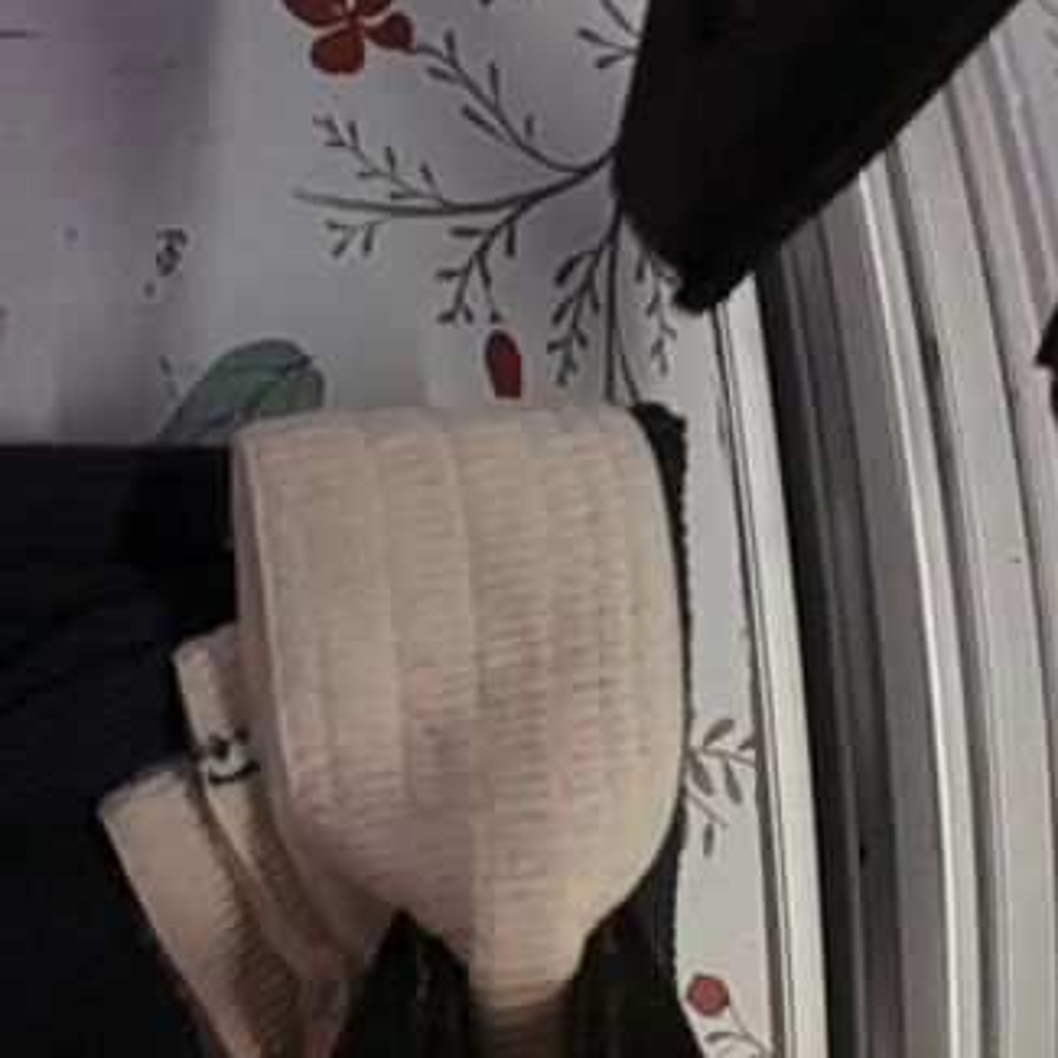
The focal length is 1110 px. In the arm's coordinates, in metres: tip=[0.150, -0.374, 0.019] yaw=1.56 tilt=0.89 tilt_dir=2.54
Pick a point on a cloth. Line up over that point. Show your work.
Cloth: at (444, 682)
Where the gripper would land: (515, 952)
Gap right in the image ≈ -0.013 m
Gap up in the image ≈ 0.026 m
Image right, in the arm's axes = (cos(yaw), sin(yaw)) = (cos(1.56), sin(1.56)) = (0.011, 1.000)
Image up, in the arm's axes = (-sin(yaw), cos(yaw)) = (-1.000, 0.011)
Move = gap right · image right + gap up · image up = -0.013 · (0.011, 1.000) + 0.026 · (-1.000, 0.011) = (-0.026, -0.013) m
Target = tip + move = (0.150, -0.374) + (-0.026, -0.013) = (0.124, -0.387) m
Distance to move = √((-0.026)² + (-0.013)²) = 0.029 m
Lined up before moving (within 0.02 m)? 0.029 ≥ 0.02, so no
